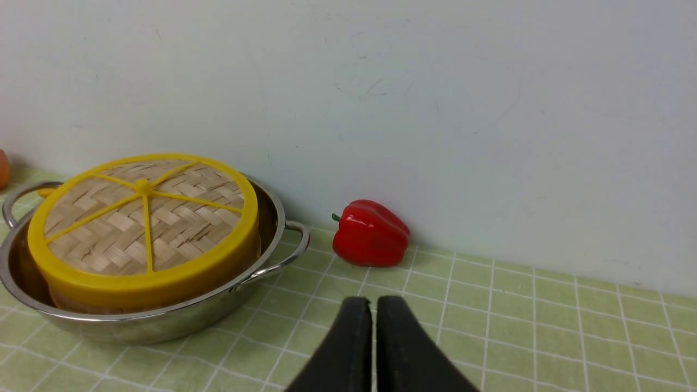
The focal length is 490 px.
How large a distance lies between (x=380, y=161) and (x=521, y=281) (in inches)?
8.69

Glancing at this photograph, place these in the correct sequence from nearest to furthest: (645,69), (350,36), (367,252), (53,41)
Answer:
(645,69) → (350,36) → (367,252) → (53,41)

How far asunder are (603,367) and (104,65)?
672 millimetres

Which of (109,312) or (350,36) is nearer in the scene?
(109,312)

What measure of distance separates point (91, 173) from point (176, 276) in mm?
207

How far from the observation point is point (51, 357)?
476 mm

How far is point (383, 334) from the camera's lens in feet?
0.335

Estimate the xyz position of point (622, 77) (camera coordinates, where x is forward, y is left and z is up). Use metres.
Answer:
(0.471, -0.250, 0.121)

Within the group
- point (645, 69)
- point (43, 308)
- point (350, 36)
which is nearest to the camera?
point (43, 308)

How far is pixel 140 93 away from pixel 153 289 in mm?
313

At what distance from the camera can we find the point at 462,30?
0.491m

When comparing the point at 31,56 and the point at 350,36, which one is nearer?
the point at 350,36

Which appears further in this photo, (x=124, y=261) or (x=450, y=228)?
(x=450, y=228)

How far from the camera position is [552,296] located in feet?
1.862

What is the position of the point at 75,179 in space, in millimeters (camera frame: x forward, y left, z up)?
(563, 321, 28)

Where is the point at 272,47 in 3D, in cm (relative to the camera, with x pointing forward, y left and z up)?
(55.6, 9.7, 17.7)

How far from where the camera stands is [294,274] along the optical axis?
0.583m

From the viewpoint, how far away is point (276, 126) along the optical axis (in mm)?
609

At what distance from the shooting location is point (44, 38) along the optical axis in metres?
0.636

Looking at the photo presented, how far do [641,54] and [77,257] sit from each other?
0.552 m

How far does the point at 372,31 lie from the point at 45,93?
47.8 cm

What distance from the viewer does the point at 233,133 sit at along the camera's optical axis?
631 mm

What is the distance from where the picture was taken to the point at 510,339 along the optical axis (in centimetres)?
50.9
